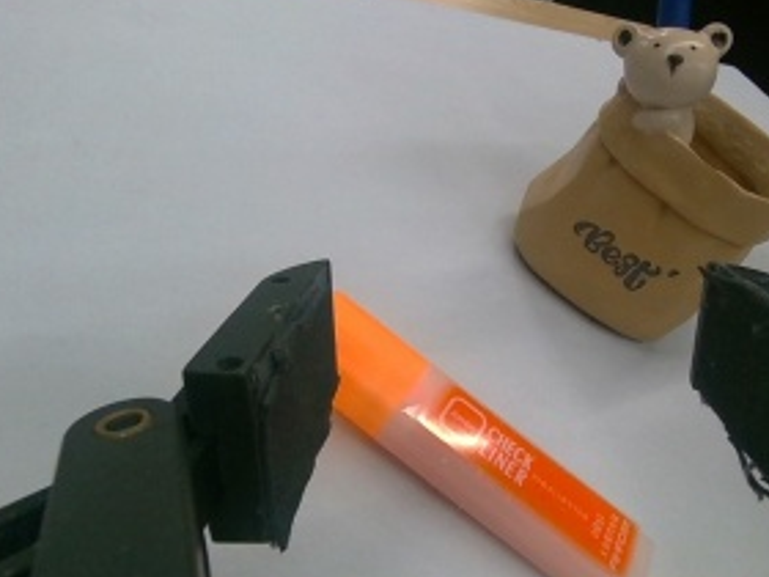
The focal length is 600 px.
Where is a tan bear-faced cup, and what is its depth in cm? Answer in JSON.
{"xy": [676, 188], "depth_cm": 19.3}
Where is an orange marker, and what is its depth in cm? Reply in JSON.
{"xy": [410, 408], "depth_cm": 15.6}
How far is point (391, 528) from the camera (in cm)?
15.1
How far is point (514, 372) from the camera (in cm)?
20.4
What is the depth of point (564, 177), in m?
0.221
